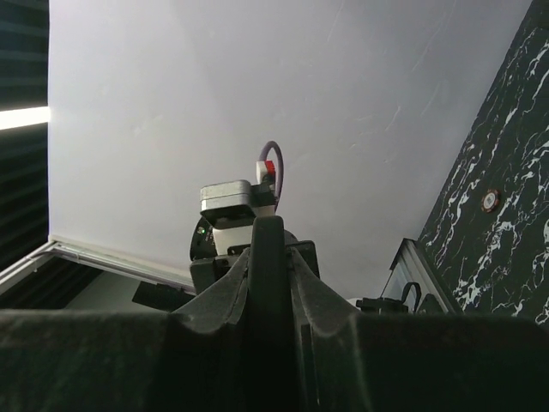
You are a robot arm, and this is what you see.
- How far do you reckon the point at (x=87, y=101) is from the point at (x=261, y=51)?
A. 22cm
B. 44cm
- B.
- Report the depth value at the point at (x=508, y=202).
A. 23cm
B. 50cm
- B.
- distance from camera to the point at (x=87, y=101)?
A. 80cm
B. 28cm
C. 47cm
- A.
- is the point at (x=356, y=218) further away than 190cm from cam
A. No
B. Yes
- A.
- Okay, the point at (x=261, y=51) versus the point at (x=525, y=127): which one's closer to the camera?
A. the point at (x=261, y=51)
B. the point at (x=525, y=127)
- B.
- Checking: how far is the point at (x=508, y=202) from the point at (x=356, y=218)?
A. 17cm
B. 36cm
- B.
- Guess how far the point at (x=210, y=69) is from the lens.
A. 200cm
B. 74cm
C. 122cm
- B.
